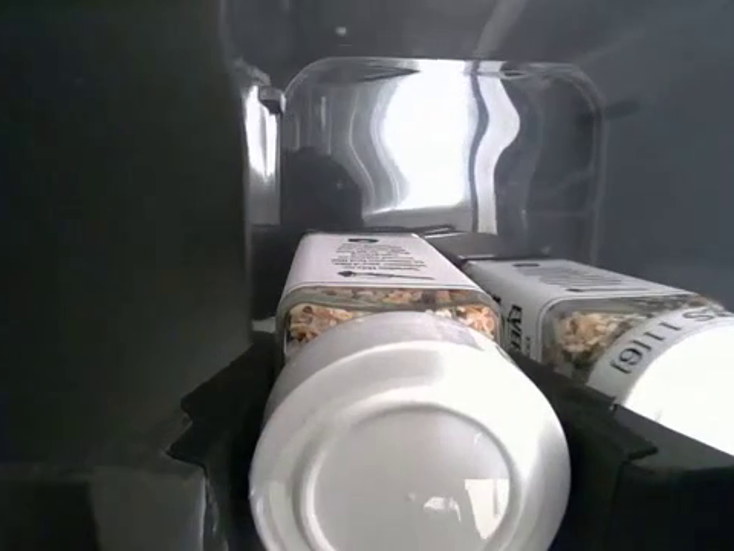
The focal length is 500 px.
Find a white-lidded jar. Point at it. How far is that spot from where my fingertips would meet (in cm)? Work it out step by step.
Where the fingertips would meet: at (384, 360), depth ≈ 10.9 cm
White-lidded jar: at (410, 459), depth ≈ 6.3 cm
Forward = object depth - fingertip depth = 6.3 - 10.9 = -4.6 cm
Right of the fingertips ≈ -0.1 cm
Down from the fingertips ≈ 0.5 cm
Total distance = √(forward² + right² + down²) = √((-4.6)² + (-0.1)² + 0.5²) = 4.6 cm
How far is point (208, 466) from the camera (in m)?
0.066
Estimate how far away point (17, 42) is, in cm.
17.7
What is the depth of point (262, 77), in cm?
18.0
